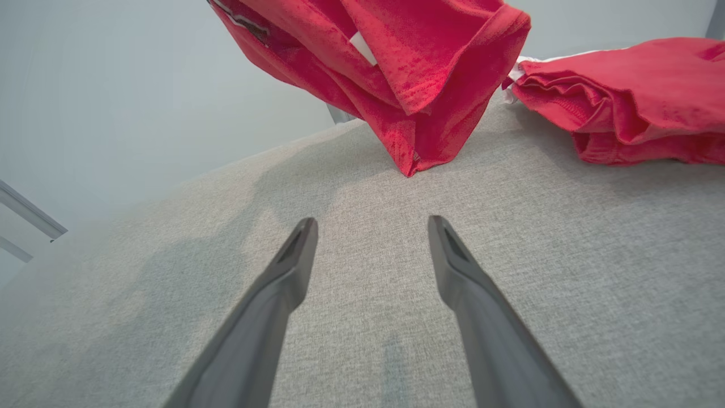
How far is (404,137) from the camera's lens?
231mm

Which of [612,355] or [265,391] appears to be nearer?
[265,391]

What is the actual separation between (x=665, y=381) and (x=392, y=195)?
0.584ft

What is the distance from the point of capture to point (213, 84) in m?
0.662

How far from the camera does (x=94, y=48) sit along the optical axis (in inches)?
23.32

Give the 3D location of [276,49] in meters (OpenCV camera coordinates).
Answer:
(-0.073, -0.132, 0.235)

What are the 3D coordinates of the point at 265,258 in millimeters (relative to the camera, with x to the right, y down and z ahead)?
(-76, 44, 222)

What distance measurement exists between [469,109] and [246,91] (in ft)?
2.063

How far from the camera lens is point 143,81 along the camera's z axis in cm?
64.5

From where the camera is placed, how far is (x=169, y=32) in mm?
588

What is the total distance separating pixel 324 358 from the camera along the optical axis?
0.503ft

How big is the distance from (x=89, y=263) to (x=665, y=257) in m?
0.540

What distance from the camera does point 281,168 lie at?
1.121ft

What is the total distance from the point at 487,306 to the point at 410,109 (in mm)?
157

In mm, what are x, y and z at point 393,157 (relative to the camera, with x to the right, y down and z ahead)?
(27, -40, 237)

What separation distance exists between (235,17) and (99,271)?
1.032 feet

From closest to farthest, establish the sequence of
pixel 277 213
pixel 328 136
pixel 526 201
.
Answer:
pixel 526 201 < pixel 277 213 < pixel 328 136

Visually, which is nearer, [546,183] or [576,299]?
[576,299]

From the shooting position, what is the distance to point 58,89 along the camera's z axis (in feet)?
2.080

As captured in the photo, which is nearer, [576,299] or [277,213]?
[576,299]

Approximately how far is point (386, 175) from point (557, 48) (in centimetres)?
70.9

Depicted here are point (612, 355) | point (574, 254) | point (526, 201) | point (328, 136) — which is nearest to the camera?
point (612, 355)

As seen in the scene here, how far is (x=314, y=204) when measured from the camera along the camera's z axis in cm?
25.4
